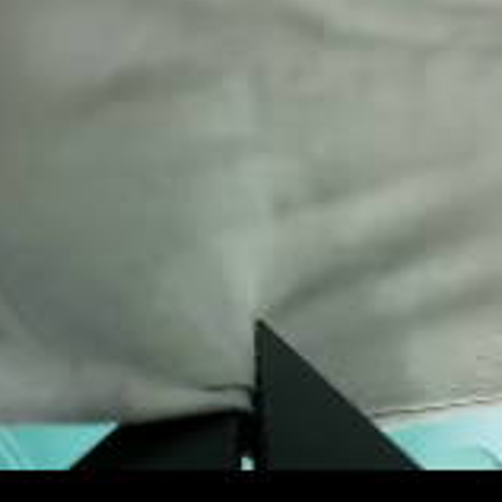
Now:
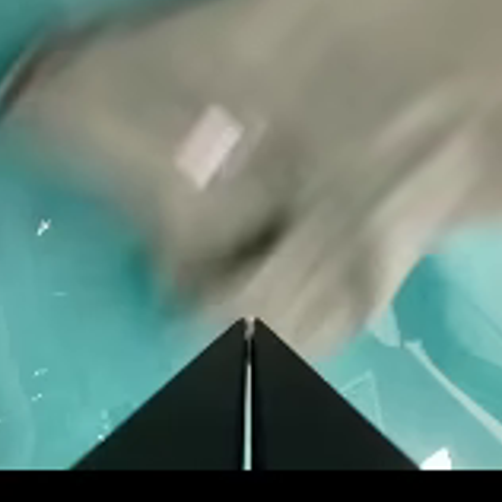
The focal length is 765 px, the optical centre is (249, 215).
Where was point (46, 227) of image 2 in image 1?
out of view
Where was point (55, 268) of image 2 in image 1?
out of view
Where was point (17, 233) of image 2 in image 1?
out of view
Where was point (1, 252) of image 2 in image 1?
out of view
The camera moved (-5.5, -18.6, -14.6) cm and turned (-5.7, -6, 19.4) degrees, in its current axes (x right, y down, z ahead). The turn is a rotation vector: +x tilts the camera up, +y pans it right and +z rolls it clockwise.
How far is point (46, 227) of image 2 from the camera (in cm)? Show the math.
Same point in image 1: out of view, so can't triangulate
Depth by eye ≈ 33.3 cm
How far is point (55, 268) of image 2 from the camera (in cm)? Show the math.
Same point in image 1: out of view, so can't triangulate
Depth by eye ≈ 33.7 cm
